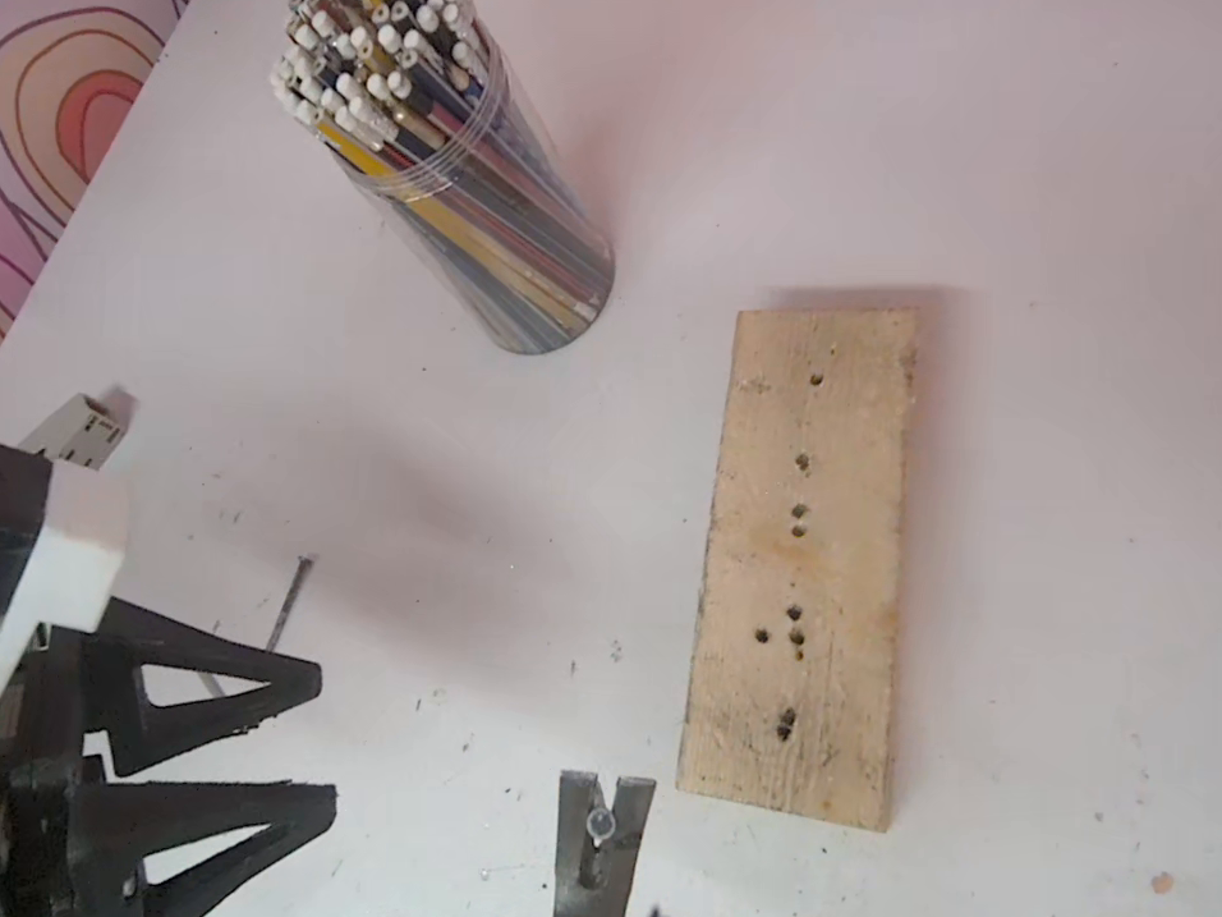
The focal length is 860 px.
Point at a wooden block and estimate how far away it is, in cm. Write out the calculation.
Location: (789, 710)
Endpoints: (781, 810), (811, 311)
Span in pixels = √((811 − 781)² + (810 − 311)²) = 500 px
Physical span ≈ 20.0 cm
Distance from the camera = focal length × physical span / span in pixels = 860 × 20.0 / 500 = 34.4 cm
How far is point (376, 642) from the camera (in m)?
0.462
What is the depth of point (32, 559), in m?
0.213
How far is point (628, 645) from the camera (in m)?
0.410
